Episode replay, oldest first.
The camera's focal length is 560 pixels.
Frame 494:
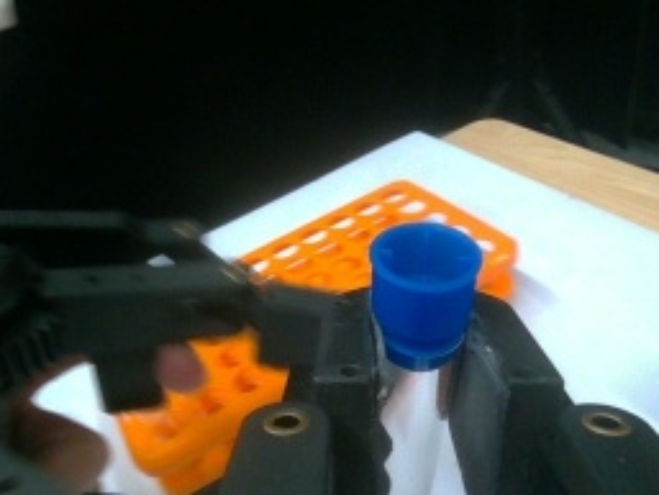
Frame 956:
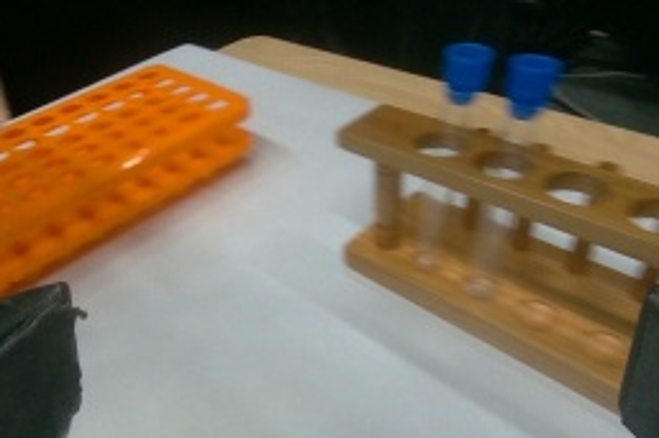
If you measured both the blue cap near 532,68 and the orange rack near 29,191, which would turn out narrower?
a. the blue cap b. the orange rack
a
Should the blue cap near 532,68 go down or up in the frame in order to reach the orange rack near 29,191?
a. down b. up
a
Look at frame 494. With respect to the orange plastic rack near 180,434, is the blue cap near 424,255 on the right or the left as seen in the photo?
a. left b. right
b
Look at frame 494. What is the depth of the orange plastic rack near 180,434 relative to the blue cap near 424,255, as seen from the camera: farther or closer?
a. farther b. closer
a
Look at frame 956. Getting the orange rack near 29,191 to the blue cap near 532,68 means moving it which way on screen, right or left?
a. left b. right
b
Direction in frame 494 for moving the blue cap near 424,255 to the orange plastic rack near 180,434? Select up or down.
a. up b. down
b
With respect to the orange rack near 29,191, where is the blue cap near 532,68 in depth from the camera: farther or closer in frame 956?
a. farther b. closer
b
